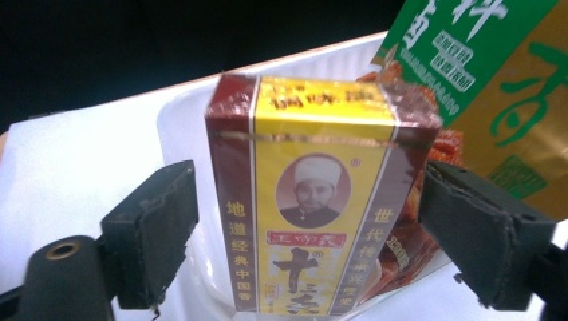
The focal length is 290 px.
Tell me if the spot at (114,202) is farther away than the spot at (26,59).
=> no
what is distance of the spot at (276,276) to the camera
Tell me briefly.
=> It's about 11.4 centimetres away.
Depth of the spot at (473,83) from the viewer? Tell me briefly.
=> 12.5 centimetres.
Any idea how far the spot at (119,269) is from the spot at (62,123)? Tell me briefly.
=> The distance is about 33.1 centimetres.
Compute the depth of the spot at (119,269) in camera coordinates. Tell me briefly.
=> It's about 6.4 centimetres away.
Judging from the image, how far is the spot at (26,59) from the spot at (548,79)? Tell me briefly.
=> 118.8 centimetres or so.
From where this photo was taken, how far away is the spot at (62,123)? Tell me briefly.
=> Depth: 31.6 centimetres.
